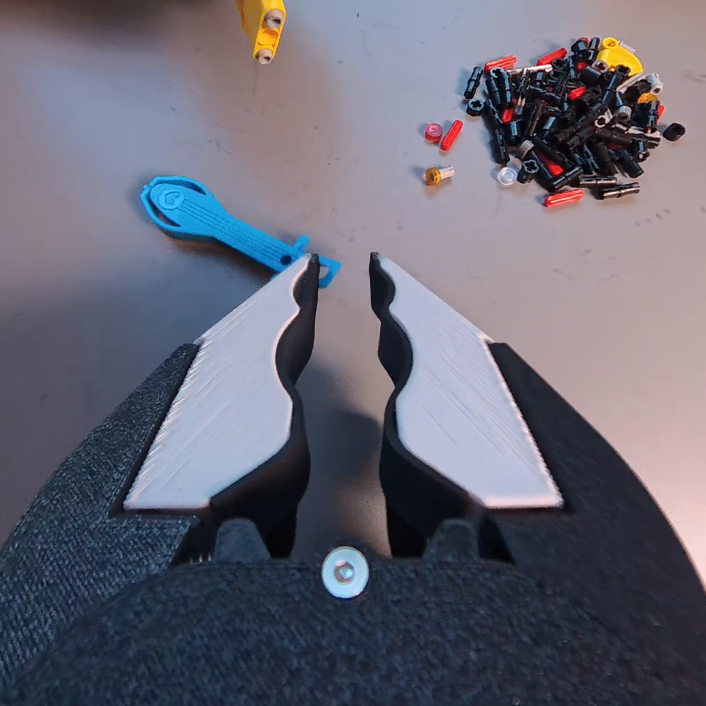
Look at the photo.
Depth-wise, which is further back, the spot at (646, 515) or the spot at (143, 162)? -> The spot at (143, 162).
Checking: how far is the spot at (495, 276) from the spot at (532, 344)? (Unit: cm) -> 3.1 cm.
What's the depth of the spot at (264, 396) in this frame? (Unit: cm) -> 8.3 cm.
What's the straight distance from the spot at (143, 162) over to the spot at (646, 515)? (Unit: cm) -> 21.7 cm.
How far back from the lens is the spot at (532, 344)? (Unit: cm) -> 16.6 cm.
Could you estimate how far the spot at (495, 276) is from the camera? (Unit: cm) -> 17.2 cm.
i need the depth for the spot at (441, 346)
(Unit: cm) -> 9.5 cm.
